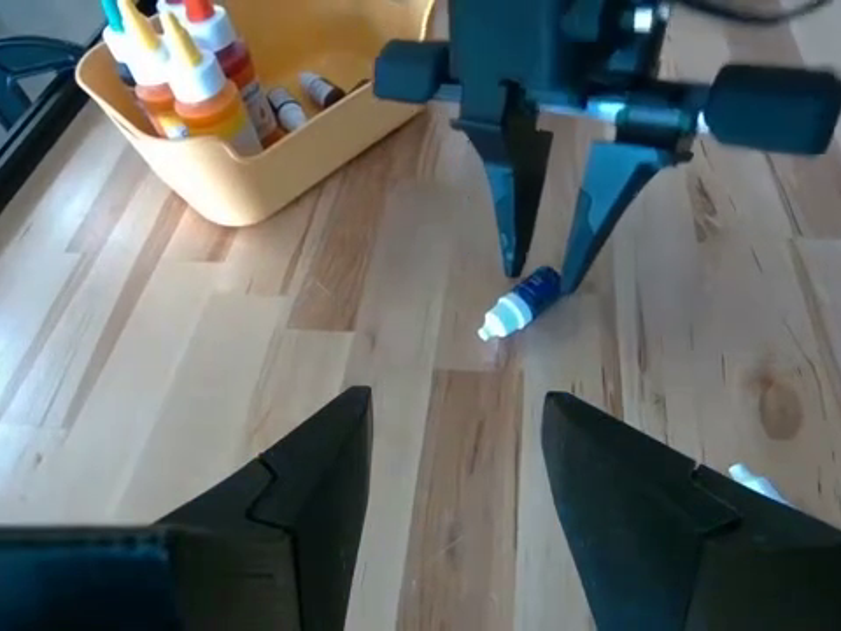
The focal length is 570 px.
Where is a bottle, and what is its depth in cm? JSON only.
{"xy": [209, 102], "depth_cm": 29.2}
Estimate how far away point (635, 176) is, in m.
0.23
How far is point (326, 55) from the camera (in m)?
0.44
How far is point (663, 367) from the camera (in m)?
0.26
